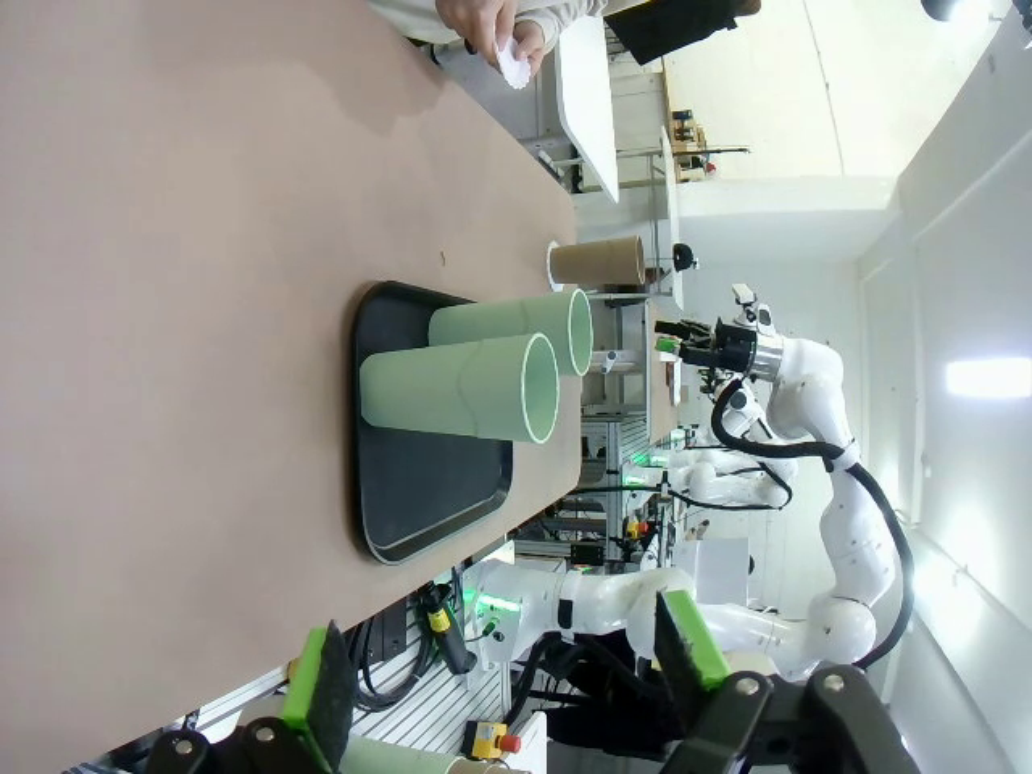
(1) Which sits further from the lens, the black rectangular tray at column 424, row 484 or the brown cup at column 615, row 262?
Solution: brown cup
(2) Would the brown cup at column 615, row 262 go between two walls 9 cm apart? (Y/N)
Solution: Y.
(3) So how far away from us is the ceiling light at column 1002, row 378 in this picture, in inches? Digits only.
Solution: 78.8
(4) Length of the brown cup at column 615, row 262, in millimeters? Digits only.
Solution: 162
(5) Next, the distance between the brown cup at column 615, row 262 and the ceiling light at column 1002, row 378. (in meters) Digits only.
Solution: 2.355
